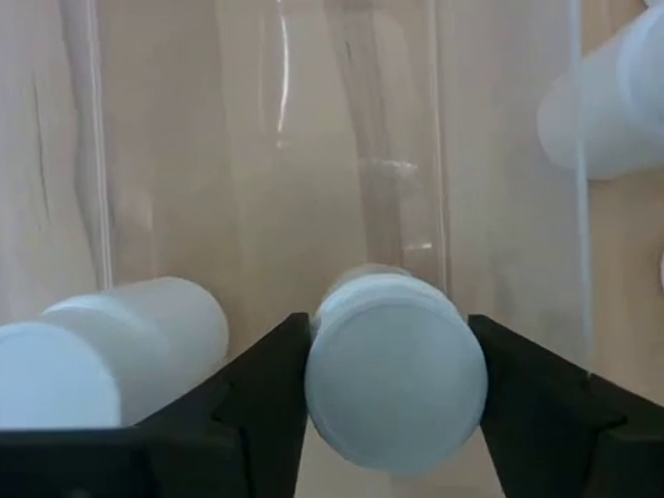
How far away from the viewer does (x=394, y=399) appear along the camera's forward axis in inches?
3.41

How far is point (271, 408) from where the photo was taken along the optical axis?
71 millimetres

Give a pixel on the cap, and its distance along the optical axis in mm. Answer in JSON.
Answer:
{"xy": [392, 367], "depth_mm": 87}

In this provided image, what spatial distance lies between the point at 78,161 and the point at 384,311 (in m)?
0.129

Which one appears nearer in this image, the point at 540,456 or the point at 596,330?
the point at 540,456

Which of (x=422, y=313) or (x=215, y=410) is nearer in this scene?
(x=215, y=410)

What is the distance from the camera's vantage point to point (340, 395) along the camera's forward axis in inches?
3.43

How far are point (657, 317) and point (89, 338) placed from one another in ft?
0.562

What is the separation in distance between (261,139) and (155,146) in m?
0.037

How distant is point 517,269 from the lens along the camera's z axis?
0.155 metres

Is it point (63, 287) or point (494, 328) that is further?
point (63, 287)

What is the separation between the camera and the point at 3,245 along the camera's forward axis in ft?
0.536

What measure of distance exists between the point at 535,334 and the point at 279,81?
0.124 m

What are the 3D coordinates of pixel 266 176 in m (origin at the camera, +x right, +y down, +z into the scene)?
(-0.022, -0.025, 0.158)

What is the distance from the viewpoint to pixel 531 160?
0.154 metres

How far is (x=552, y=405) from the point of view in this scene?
67 millimetres

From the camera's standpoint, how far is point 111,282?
0.162m

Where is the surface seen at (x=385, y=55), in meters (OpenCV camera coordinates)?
(0.018, -0.065, 0.155)
